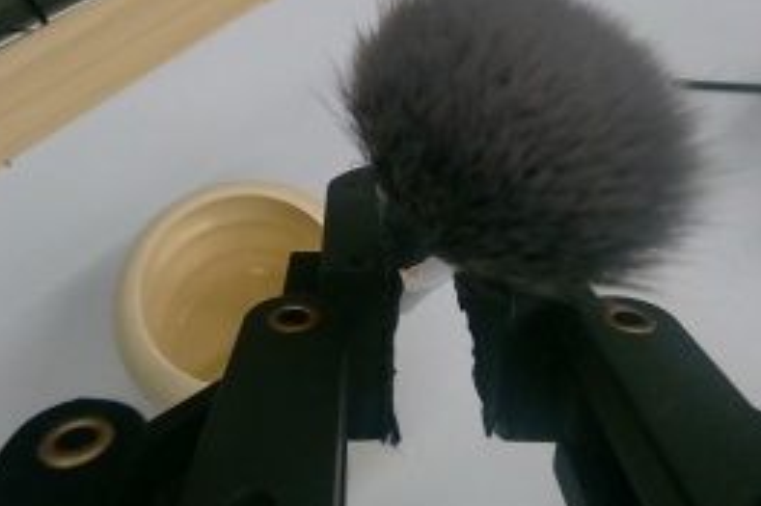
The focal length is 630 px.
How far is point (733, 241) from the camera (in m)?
0.391
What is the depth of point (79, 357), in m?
0.318
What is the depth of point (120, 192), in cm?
36.4
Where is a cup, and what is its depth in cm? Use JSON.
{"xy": [189, 279], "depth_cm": 27.4}
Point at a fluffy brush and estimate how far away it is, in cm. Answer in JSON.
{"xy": [522, 128], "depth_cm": 6.8}
